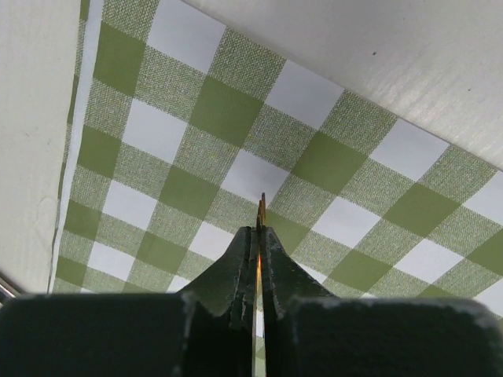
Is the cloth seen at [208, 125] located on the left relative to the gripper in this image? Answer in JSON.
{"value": true}
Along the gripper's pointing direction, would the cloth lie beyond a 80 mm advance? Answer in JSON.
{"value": false}
